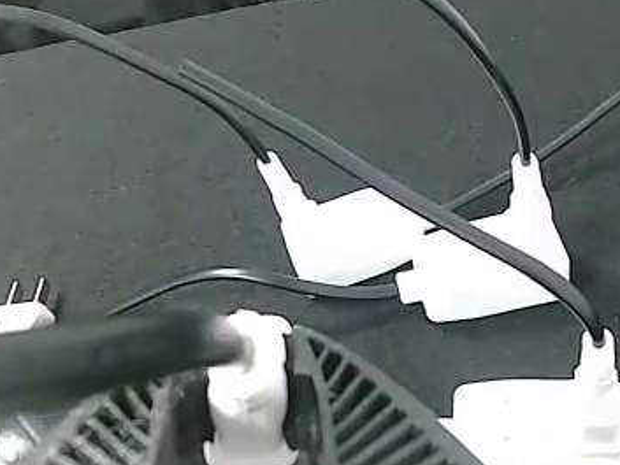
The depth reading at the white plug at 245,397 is 11.7 cm.
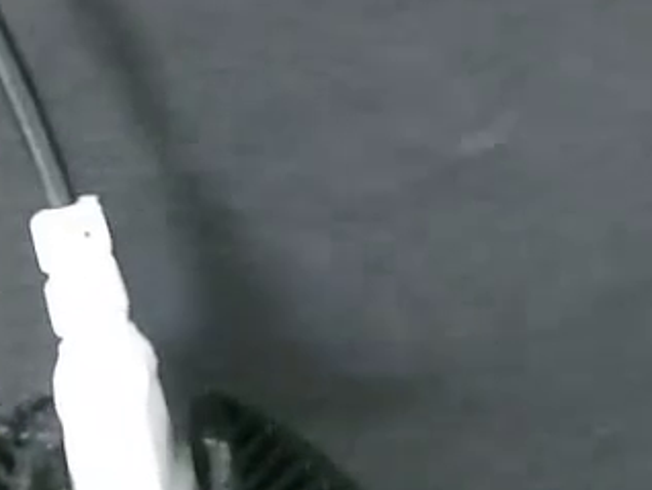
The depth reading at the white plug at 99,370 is 10.7 cm.
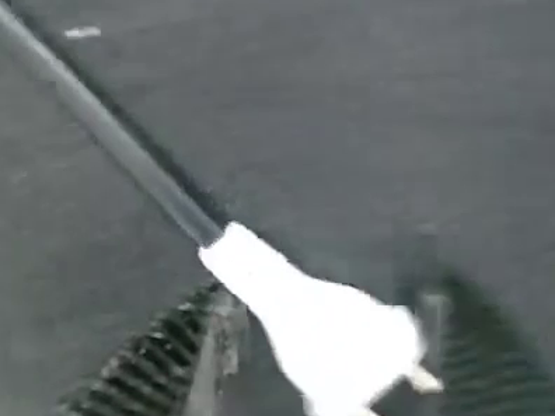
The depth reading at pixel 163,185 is 10.2 cm.
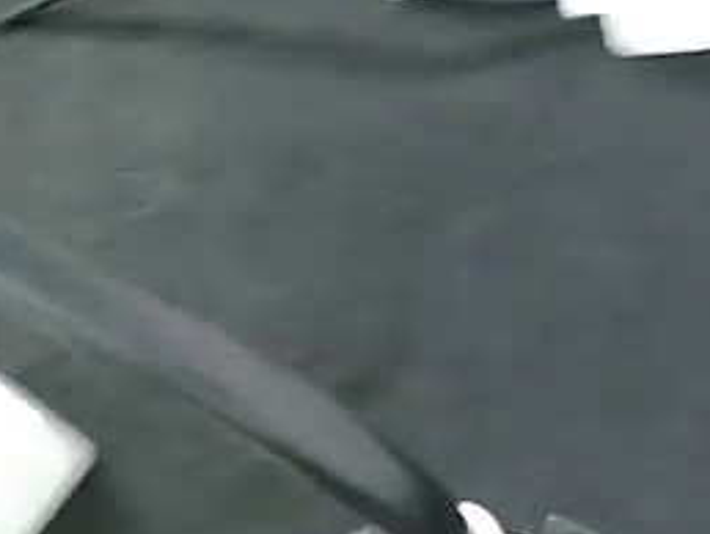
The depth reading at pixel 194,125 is 25.2 cm.
